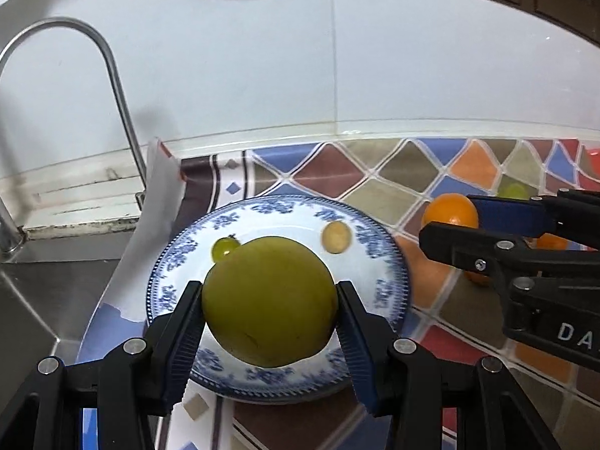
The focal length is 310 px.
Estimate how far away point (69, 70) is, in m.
0.31
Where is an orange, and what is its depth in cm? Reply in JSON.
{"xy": [454, 209], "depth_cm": 13.4}
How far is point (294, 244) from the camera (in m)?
0.11
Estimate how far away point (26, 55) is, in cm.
27.9
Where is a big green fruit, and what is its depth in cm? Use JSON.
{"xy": [271, 294], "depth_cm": 9.7}
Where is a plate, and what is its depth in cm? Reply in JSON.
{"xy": [373, 263], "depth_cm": 25.2}
